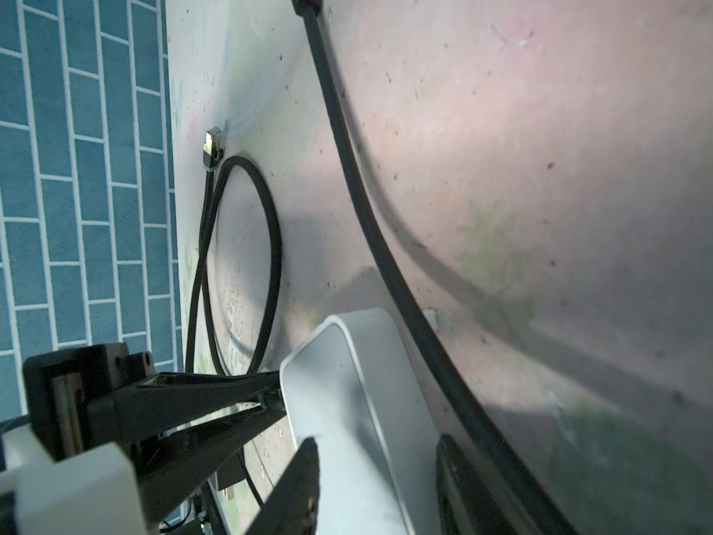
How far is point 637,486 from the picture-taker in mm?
58

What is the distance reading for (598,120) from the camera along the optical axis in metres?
0.063

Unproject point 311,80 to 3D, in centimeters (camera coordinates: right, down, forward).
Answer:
(-2.2, -8.8, 15.8)

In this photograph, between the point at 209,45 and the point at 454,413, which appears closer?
the point at 454,413

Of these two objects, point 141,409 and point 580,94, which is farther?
point 141,409

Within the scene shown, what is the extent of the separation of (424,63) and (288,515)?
124mm

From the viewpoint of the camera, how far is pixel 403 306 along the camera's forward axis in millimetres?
101

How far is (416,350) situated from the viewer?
0.105 metres

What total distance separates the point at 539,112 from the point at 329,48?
10.8cm

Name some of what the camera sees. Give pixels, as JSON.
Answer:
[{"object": "black cable", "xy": [378, 241]}, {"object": "switch", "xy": [354, 417]}]

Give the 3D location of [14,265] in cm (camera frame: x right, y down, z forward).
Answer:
(-50.8, -0.2, 48.1)

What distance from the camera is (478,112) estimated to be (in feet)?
0.279

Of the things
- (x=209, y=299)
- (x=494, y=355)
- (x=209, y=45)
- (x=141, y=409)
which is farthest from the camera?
(x=209, y=299)

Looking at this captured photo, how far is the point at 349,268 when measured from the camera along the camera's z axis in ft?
0.450

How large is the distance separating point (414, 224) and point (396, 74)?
0.169ft

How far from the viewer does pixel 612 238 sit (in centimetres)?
6.1

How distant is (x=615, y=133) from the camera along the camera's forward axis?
0.061m
